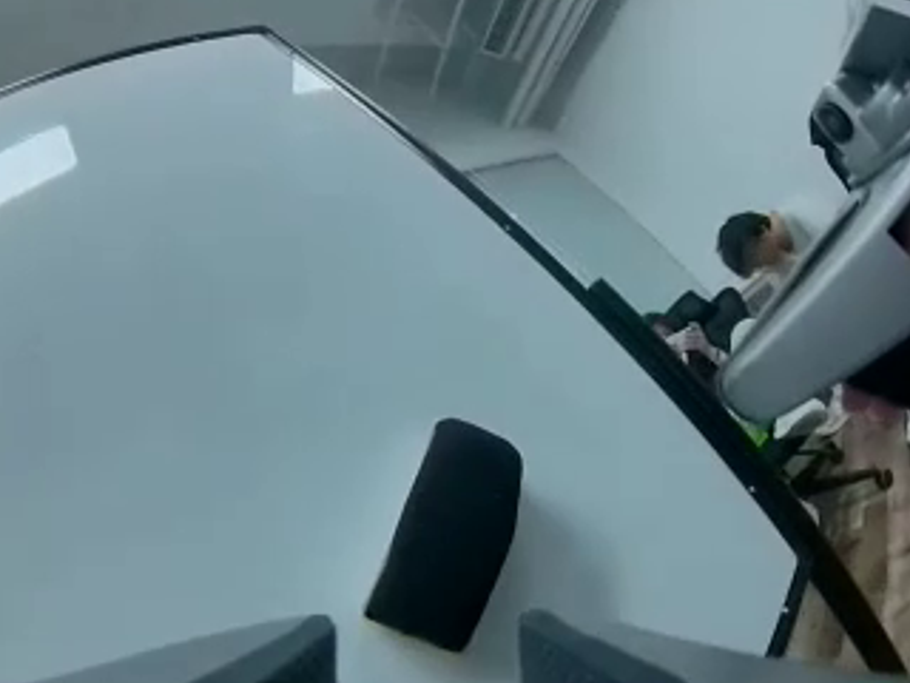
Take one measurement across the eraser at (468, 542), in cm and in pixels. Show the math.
True size ≈ 5.1 cm
Edge pixels: (402, 515), (505, 557)
Apparent size = √((505 − 402)² + (557 − 515)²) = 111 px
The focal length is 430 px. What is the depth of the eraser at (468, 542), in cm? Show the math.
Depth = focal length × true size / apparent size = 430 × 5.1 / 111 = 19.8 cm
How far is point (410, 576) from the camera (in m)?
0.175
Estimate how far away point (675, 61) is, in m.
2.200
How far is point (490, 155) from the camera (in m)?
2.596
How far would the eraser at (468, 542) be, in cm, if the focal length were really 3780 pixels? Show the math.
Depth = focal length × true size / apparent size = 3780 × 5.1 / 111 = 173.7 cm
